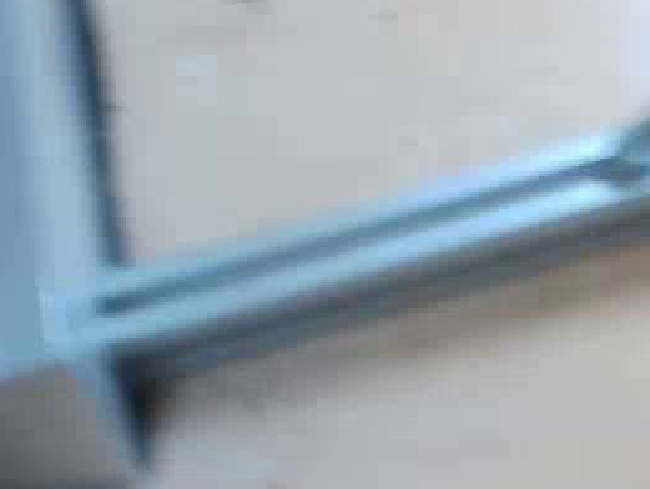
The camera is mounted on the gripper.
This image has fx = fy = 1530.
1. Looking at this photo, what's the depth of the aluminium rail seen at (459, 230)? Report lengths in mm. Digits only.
507
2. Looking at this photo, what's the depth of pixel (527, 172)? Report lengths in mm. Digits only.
513
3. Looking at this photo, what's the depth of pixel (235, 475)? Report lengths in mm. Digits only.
505
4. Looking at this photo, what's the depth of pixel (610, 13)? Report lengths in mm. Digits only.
591
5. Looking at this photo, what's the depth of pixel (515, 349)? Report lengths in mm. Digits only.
511
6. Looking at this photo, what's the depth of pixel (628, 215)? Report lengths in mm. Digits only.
512
